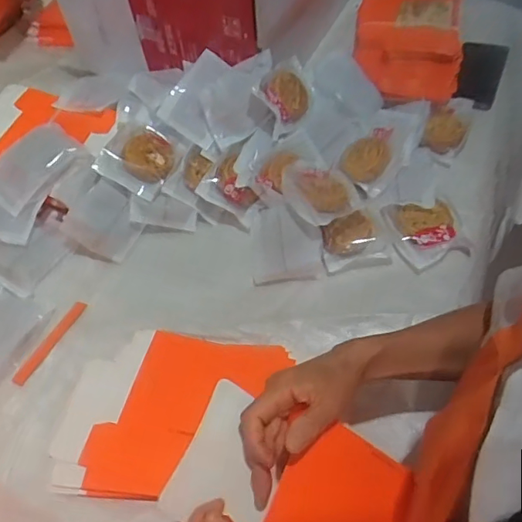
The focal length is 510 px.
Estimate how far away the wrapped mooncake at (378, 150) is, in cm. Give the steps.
Edge pixels: (423, 102), (354, 184)
Actual size ≈ 15.1 cm
Size in pixels = √((423 - 354)² + (184 - 102)²) = 107 px
Depth = focal length · actual size / size in pixels = 510 · 15.1 / 107 = 72.0 cm
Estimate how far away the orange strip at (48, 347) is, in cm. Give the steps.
Edge pixels: (83, 302), (14, 384)
Actual size ≈ 12.6 cm
Size in pixels = √((83 - 14)² + (384 - 302)²) = 107 px
Depth = focal length · actual size / size in pixels = 510 · 12.6 / 107 = 60.1 cm
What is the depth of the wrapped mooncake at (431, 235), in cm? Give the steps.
Edge pixels: (391, 242), (458, 220)
Actual size ≈ 8.9 cm
Size in pixels = √((458 - 391)² + (242 - 220)²) = 71 px
Depth = focal length · actual size / size in pixels = 510 · 8.9 / 71 = 63.9 cm
